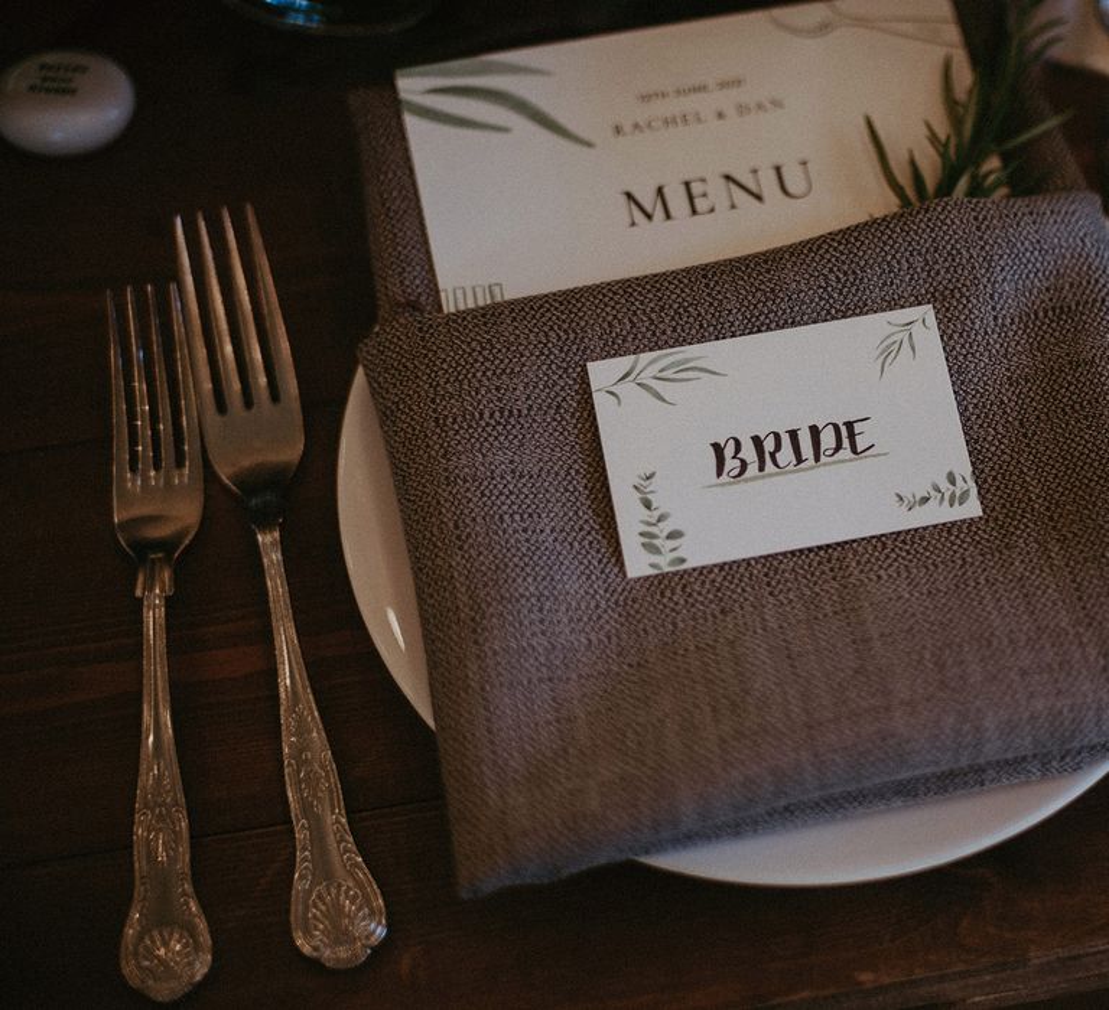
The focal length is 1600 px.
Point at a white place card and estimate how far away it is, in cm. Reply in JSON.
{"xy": [781, 440], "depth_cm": 39.1}
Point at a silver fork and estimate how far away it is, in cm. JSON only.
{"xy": [260, 482], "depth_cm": 43.2}
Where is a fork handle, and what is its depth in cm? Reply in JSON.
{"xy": [163, 833], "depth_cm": 39.9}
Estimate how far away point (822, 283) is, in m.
0.40
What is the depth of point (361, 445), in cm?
42.0
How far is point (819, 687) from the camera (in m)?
0.37
